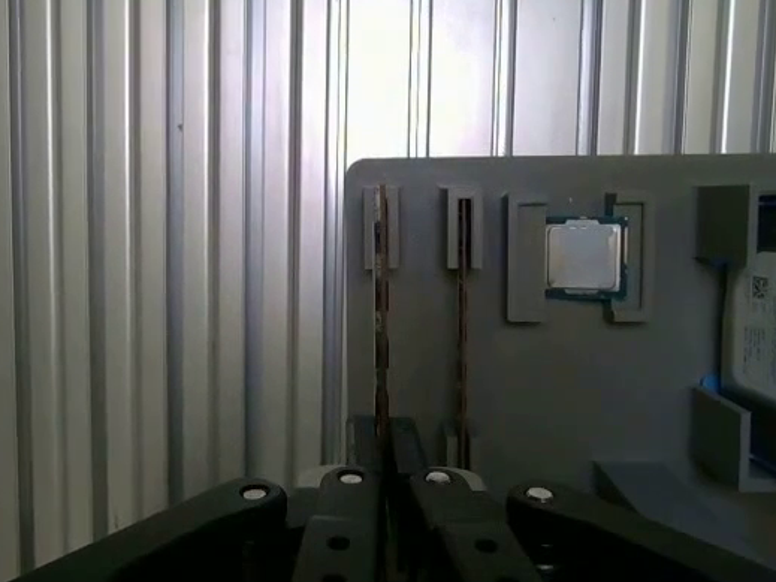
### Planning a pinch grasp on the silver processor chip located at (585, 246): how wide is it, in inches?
Approx. 1.3 in.

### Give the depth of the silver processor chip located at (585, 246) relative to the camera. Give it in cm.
Approx. 26.2 cm.

